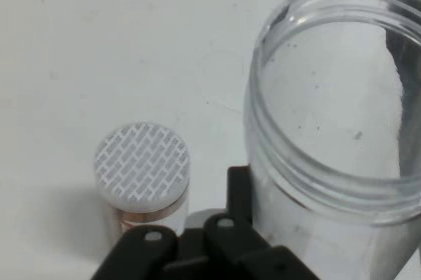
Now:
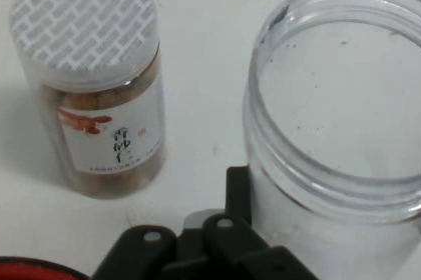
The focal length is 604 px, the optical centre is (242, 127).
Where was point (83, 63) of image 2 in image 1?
[144, 196]
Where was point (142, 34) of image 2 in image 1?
[181, 173]
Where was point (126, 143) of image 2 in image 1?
hidden
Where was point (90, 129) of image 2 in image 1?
hidden
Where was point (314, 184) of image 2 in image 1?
moved
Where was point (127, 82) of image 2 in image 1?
[170, 204]
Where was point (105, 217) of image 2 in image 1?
out of view
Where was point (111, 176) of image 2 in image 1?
hidden
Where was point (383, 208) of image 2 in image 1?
moved
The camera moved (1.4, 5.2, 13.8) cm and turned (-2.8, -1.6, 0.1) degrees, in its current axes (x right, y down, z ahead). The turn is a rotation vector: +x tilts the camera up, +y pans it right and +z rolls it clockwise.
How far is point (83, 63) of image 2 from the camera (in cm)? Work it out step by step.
Same point in image 1: (144, 196)
Lens distortion: small
Without the rotation = (144, 196) rotated by (2.8, 1.6, -0.1) degrees = (162, 166)
Shift in y = 166 - 63 = 103 px
Pixels from centre = 166 - 127 = 39 px
Depth = (focal length · move down - pixels from centre · move ahead) / shift = (604 · 5.2 - 39 · 13.8) / 103 = (3140.8 - 538.2) / 103 = 2602.6 / 103 = 25.3 cm
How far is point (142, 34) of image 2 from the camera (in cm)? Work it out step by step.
Same point in image 1: (181, 173)
Lens distortion: small
Without the rotation = (181, 173) rotated by (2.8, 1.6, -0.1) degrees = (198, 143)
Shift in y = 143 - 34 = 109 px
Pixels from centre = 143 - 127 = 16 px
Depth = (focal length · move down - pixels from centre · move ahead) / shift = (604 · 5.2 - 16 · 13.8) / 109 = (3140.8 - 220.8) / 109 = 2920 / 109 = 26.8 cm
